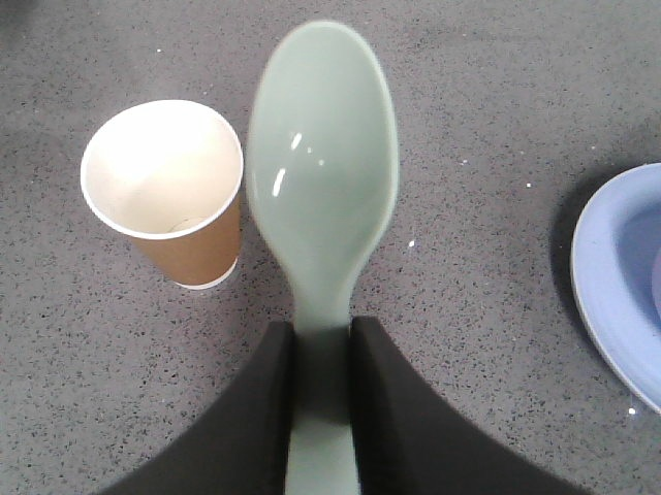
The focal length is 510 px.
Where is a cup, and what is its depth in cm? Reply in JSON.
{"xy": [161, 167], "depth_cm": 33.3}
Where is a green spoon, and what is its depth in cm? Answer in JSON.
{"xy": [322, 165], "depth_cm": 14.3}
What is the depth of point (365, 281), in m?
0.39
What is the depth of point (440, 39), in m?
0.51
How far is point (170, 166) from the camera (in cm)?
33.5
